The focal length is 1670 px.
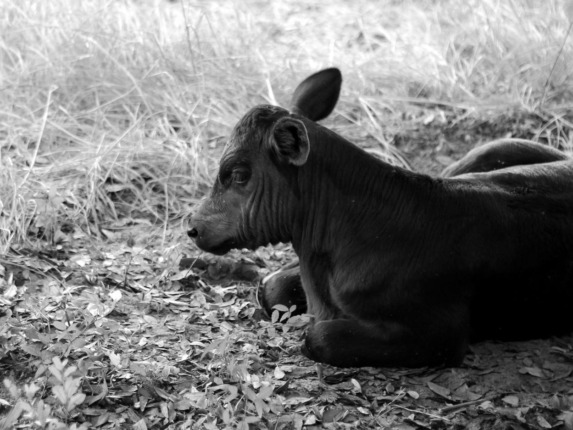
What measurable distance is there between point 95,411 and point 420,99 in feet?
27.3

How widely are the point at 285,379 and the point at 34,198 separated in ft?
11.6

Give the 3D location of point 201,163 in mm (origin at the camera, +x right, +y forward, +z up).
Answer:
(-701, 13750, 422)

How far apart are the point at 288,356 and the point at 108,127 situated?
17.4 ft

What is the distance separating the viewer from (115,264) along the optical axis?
38.0 feet

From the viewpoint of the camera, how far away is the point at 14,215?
1161cm

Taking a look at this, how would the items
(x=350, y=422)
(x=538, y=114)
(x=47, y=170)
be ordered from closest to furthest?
(x=350, y=422), (x=47, y=170), (x=538, y=114)

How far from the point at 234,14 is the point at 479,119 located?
4404 millimetres

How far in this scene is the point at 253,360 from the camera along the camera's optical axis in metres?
9.53

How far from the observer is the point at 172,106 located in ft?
48.2

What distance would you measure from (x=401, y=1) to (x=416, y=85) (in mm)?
4269

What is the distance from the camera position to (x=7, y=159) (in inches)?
505

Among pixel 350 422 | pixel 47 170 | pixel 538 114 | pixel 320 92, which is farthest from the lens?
pixel 538 114

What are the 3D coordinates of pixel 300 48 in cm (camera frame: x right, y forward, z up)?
(15, 1803, 179)

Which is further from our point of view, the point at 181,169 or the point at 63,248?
the point at 181,169

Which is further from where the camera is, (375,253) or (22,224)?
(22,224)

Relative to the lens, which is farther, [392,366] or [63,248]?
[63,248]

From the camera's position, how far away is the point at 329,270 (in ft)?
33.0

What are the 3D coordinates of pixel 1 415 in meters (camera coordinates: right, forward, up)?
(-1.38, 8.09, -0.97)

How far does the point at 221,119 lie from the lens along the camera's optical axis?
14.6 metres

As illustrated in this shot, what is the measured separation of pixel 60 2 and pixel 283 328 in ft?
24.4

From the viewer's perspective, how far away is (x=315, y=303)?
401 inches

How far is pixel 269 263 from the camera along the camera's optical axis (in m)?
12.4
